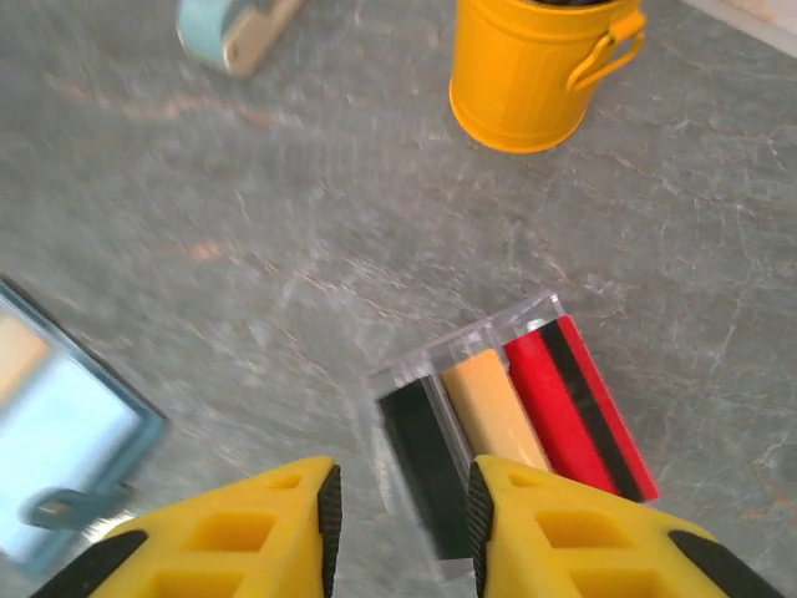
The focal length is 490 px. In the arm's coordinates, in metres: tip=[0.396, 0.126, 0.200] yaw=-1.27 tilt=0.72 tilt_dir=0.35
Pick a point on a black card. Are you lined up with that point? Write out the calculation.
Black card: pixel (424, 467)
Spot straight below the gripper: (417, 447)
Gap right in the image ≈ 0.003 m
Gap up in the image ≈ -0.009 m
Image right, in the arm's axes = (cos(yaw), sin(yaw)) = (cos(-1.27), sin(-1.27)) = (0.296, -0.955)
Image up, in the arm's axes = (-sin(yaw), cos(yaw)) = (0.955, 0.296)
Move = gap right × image right + gap up × image up = 0.003 × (0.296, -0.955) + (-0.009) × (0.955, 0.296) = (-0.008, -0.006) m
New position = tip + move = (0.396, 0.126) + (-0.008, -0.006) = (0.388, 0.120) m
Length of the move = √((-0.008)² + (-0.006)²) = 0.010 m
Lined up (within 0.02 m)? 0.010 < 0.02, so yes
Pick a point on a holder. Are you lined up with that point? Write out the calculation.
Holder: pixel (62, 436)
Spot straight below the gripper: (417, 447)
Gap right in the image ≈ -0.202 m
Gap up in the image ≈ 0.004 m
Image right, in the arm's axes = (cos(yaw), sin(yaw)) = (cos(-1.27), sin(-1.27)) = (0.296, -0.955)
Image up, in the arm's axes = (-sin(yaw), cos(yaw)) = (0.955, 0.296)
Move = gap right × image right + gap up × image up = -0.202 × (0.296, -0.955) + 0.004 × (0.955, 0.296) = (-0.056, 0.194) m
New position = tip + move = (0.396, 0.126) + (-0.056, 0.194) = (0.340, 0.320) m
Length of the move = √((-0.056)² + 0.194²) = 0.202 m
Lined up (within 0.02 m)? 0.202 ≥ 0.02, so no
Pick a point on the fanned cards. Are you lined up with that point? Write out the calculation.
Fanned cards: pixel (498, 405)
Spot straight below the gripper: (417, 447)
Gap right in the image ≈ 0.038 m
Gap up in the image ≈ 0.019 m
Image right, in the arm's axes = (cos(yaw), sin(yaw)) = (cos(-1.27), sin(-1.27)) = (0.296, -0.955)
Image up, in the arm's axes = (-sin(yaw), cos(yaw)) = (0.955, 0.296)
Move = gap right × image right + gap up × image up = 0.038 × (0.296, -0.955) + 0.019 × (0.955, 0.296) = (0.029, -0.031) m
New position = tip + move = (0.396, 0.126) + (0.029, -0.031) = (0.425, 0.095) m
Length of the move = √(0.029² + (-0.031)²) = 0.042 m
Lined up (within 0.02 m)? 0.042 ≥ 0.02, so no
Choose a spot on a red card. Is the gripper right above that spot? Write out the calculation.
Red card: pixel (573, 405)
Spot straight below the gripper: (417, 447)
Gap right in the image ≈ 0.072 m
Gap up in the image ≈ 0.019 m
Image right, in the arm's axes = (cos(yaw), sin(yaw)) = (cos(-1.27), sin(-1.27)) = (0.296, -0.955)
Image up, in the arm's axes = (-sin(yaw), cos(yaw)) = (0.955, 0.296)
Move = gap right × image right + gap up × image up = 0.072 × (0.296, -0.955) + 0.019 × (0.955, 0.296) = (0.039, -0.063) m
New position = tip + move = (0.396, 0.126) + (0.039, -0.063) = (0.435, 0.063) m
Length of the move = √(0.039² + (-0.063)²) = 0.074 m
Lined up (within 0.02 m)? 0.074 ≥ 0.02, so no
